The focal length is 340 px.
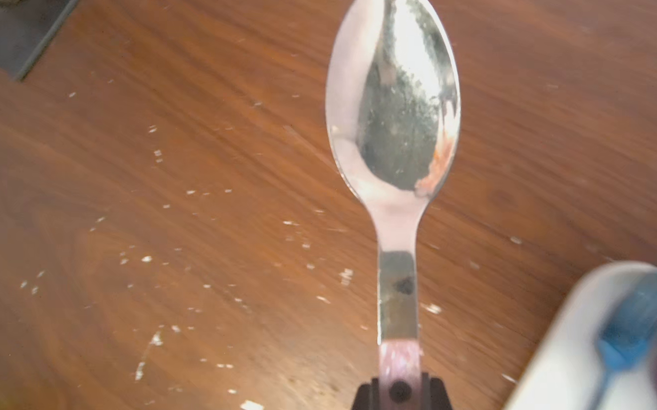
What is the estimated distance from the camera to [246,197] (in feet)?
0.83

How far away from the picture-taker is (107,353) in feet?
0.88

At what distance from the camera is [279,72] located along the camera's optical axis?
262 millimetres

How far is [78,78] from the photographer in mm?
331

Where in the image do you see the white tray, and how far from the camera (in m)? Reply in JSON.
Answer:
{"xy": [564, 401], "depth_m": 0.157}

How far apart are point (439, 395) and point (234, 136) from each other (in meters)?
0.23

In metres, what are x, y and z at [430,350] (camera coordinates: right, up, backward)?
(0.061, -0.080, -0.189)

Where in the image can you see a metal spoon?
[393, 100]

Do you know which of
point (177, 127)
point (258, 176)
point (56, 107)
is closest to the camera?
point (258, 176)

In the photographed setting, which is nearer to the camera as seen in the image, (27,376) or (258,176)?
(258,176)

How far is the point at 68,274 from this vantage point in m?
0.29

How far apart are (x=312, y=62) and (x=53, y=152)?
0.765 feet

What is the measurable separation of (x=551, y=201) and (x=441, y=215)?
6.5 centimetres

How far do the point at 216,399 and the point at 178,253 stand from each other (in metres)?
0.10

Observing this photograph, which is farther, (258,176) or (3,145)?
(3,145)

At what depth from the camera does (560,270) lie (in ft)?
0.56

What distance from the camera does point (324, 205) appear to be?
23.1cm

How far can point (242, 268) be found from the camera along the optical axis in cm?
24.3

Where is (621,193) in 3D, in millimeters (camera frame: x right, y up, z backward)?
(168, 7, -168)
